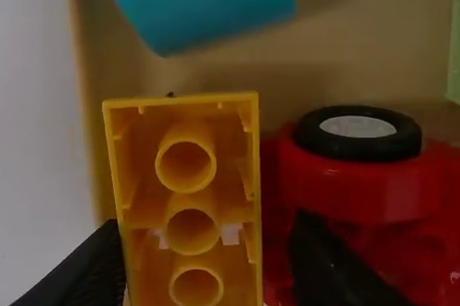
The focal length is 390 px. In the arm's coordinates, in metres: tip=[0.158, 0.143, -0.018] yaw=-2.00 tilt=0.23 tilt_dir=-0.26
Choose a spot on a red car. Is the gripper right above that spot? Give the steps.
Red car: at (380, 199)
Where the gripper would land: (211, 238)
Error right in the picture ≈ 0.034 m
Error up in the picture ≈ 0.018 m
Picture right, in the arm's axes = (cos(yaw), sin(yaw)) = (cos(-2.00), sin(-2.00)) = (-0.416, -0.909)
Picture up, in the arm's axes = (-sin(yaw), cos(yaw)) = (0.909, -0.416)
Move = error right · picture right + error up · picture up = 0.034 · (-0.416, -0.909) + 0.018 · (0.909, -0.416) = (0.002, -0.038) m
Target = tip + move = (0.158, 0.143) + (0.002, -0.038) = (0.160, 0.105) m
Distance to move = √(0.002² + (-0.038)²) = 0.038 m
Lined up (within 0.02 m)? 0.038 ≥ 0.02, so no
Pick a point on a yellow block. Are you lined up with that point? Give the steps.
Yellow block: at (221, 203)
Where the gripper would land: (211, 238)
Error right in the picture ≈ 0.003 m
Error up in the picture ≈ 0.013 m
Picture right, in the arm's axes = (cos(yaw), sin(yaw)) = (cos(-2.00), sin(-2.00)) = (-0.416, -0.909)
Picture up, in the arm's axes = (-sin(yaw), cos(yaw)) = (0.909, -0.416)
Move = error right · picture right + error up · picture up = 0.003 · (-0.416, -0.909) + 0.013 · (0.909, -0.416) = (0.011, -0.008) m
Target = tip + move = (0.158, 0.143) + (0.011, -0.008) = (0.169, 0.135) m
Distance to move = √(0.011² + (-0.008)²) = 0.014 m
Lined up (within 0.02 m)? 0.014 < 0.02, so yes
